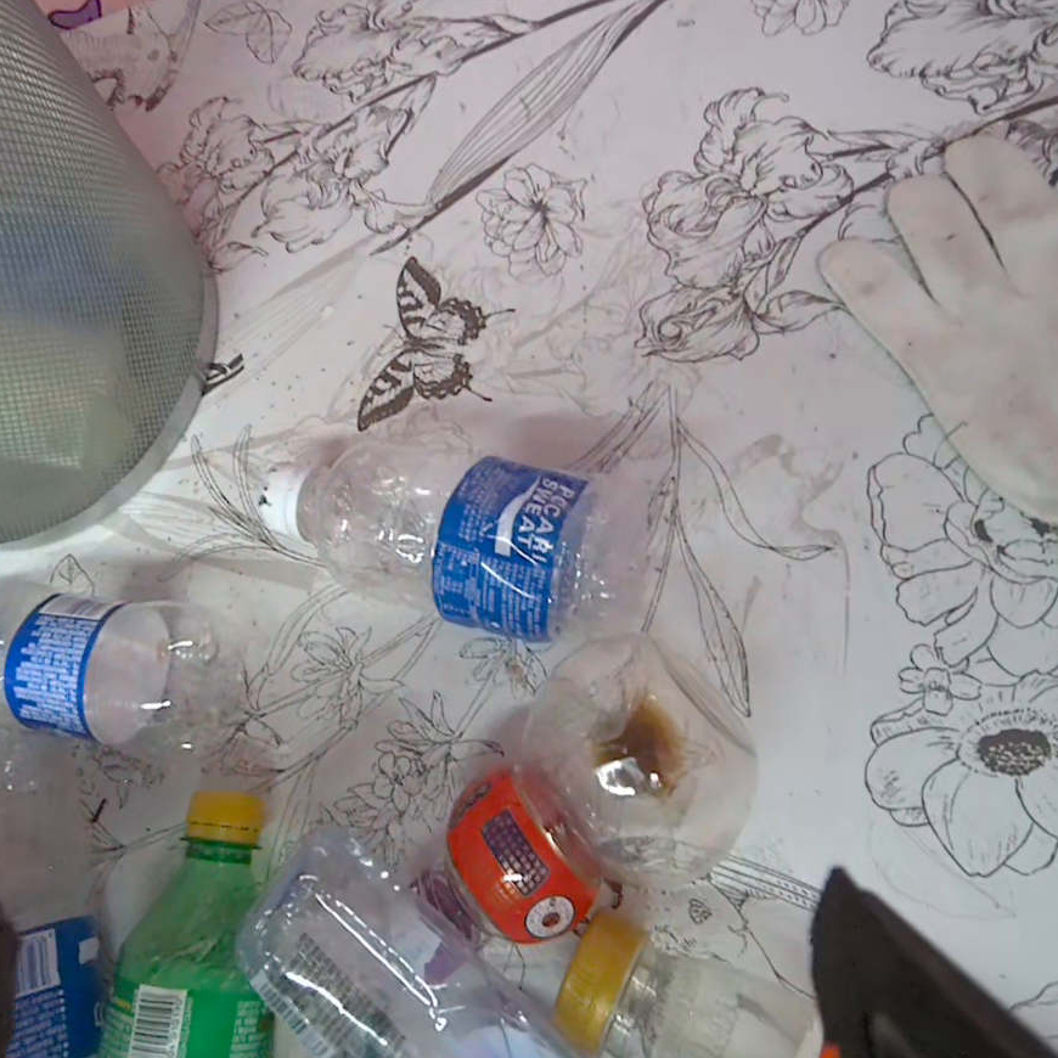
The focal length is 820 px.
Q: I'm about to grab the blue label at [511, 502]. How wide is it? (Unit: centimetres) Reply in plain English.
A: A grasp on the blue label at [511, 502] requires a jaw opening of about 4.6 cm.
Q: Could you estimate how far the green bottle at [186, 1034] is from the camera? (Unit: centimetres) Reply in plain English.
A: The z-distance from the camera to the green bottle at [186, 1034] is 28.6 cm.
